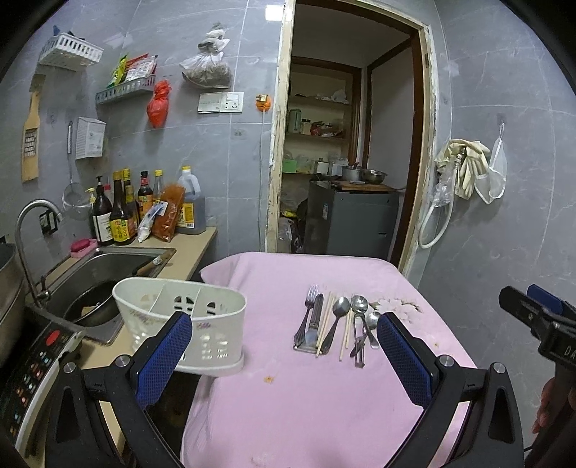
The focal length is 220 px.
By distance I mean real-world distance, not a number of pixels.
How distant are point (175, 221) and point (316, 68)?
205.7cm

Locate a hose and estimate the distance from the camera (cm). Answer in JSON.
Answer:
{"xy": [450, 211], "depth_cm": 78.1}

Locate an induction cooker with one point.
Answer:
[32, 360]

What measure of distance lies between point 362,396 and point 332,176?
1877mm

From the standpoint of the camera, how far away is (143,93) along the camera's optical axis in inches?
23.04

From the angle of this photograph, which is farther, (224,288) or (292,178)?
(292,178)

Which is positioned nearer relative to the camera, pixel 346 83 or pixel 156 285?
pixel 156 285

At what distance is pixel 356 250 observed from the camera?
141.3 centimetres

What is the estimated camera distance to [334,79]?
1744 millimetres

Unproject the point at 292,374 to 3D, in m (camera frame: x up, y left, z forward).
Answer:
(-0.193, -0.013, 0.304)

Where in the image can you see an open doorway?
(345, 162)

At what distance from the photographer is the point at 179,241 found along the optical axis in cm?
72.0

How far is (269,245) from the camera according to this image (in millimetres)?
946

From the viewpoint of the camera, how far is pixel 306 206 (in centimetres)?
180.7

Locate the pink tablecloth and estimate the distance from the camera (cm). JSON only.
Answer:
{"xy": [288, 389], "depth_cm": 27.8}

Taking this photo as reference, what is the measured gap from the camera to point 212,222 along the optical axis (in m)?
0.87

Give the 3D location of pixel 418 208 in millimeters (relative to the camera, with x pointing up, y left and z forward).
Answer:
(205, -661, 937)

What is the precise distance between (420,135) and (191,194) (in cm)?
108.2

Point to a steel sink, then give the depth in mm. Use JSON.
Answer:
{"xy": [104, 274], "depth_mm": 580}

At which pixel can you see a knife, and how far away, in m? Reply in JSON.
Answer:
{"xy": [314, 324], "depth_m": 0.407}

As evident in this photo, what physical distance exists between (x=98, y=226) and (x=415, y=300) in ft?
3.43

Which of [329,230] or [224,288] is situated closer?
[224,288]

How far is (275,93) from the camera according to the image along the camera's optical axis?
68.5 cm
